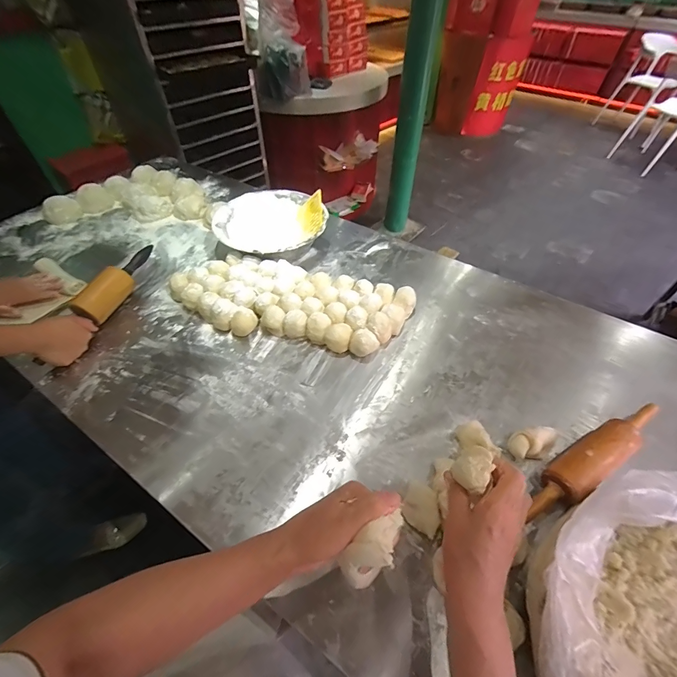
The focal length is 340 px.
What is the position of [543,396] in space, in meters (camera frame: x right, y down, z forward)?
(0.371, 0.104, 0.613)

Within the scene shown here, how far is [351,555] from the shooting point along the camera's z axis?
32.1 centimetres

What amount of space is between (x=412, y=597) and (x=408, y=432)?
0.733ft

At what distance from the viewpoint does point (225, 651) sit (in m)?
0.445

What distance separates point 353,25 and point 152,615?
2.616 meters

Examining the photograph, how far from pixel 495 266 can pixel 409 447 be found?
1855 millimetres

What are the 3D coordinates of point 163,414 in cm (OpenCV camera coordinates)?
(-30.3, 13.1, 58.6)

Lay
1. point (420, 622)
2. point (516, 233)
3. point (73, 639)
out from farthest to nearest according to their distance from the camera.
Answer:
point (516, 233)
point (420, 622)
point (73, 639)

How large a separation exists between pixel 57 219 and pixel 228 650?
117.4 cm

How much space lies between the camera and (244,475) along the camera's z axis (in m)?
0.516

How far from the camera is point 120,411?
0.592 m

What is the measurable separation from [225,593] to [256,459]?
22.3 centimetres

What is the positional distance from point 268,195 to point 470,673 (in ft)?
3.159

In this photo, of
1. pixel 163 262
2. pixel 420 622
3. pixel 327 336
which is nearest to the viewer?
pixel 420 622

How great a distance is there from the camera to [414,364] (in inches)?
26.04

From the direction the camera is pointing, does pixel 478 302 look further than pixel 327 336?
Yes

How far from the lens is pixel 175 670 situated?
0.418m

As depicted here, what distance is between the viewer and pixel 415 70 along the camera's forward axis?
1.707m

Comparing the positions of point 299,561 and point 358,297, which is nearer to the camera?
point 299,561

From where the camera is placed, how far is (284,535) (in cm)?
33.0

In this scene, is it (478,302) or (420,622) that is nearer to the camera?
(420,622)

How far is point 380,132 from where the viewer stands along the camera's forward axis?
7.933ft

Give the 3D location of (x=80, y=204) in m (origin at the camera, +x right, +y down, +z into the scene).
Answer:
(-0.776, -0.403, 1.018)
